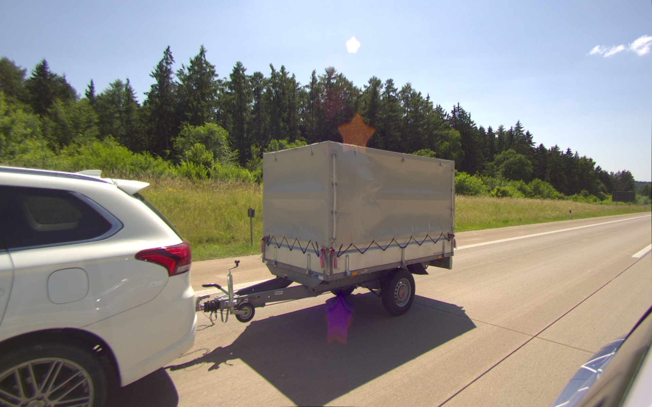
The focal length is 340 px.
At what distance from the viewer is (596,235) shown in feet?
47.1

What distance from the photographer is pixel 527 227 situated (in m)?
18.2

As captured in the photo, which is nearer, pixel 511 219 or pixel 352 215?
pixel 352 215

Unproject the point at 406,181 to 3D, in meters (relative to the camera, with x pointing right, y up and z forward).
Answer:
(1.11, 0.23, 4.40)

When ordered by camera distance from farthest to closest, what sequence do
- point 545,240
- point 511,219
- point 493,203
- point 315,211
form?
point 493,203 > point 511,219 > point 545,240 > point 315,211

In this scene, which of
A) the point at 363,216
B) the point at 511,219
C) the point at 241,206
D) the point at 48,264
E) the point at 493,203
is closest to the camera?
the point at 48,264

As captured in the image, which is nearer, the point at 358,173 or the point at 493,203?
the point at 358,173

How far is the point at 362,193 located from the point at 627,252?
33.6ft

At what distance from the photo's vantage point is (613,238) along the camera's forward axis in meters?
13.5

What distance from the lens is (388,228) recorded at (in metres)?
4.11

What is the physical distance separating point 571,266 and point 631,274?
3.25 ft

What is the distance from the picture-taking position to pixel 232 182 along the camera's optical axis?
3034mm

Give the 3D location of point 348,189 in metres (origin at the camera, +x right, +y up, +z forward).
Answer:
(0.32, 0.11, 4.03)

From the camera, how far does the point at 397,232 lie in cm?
424

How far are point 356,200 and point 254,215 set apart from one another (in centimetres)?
136

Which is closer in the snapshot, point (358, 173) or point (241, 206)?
point (241, 206)

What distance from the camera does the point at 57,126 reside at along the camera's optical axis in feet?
119

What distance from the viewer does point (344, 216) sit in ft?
13.6

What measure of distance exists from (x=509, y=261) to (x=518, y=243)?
4104 millimetres

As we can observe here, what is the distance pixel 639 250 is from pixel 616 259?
89.9 inches

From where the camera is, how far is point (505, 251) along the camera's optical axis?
31.7 ft

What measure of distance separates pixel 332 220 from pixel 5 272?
10.3 ft

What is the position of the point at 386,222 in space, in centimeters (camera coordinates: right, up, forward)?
(77, -26, 404)
